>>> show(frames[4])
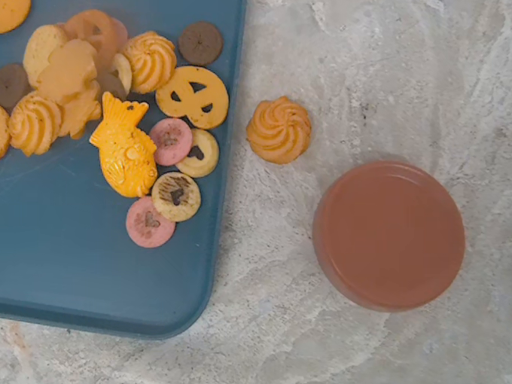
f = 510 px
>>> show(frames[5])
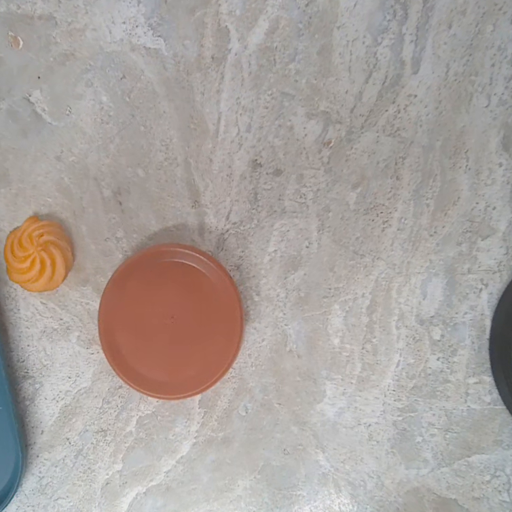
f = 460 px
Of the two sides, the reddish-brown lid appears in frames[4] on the right.
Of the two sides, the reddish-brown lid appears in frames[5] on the left.
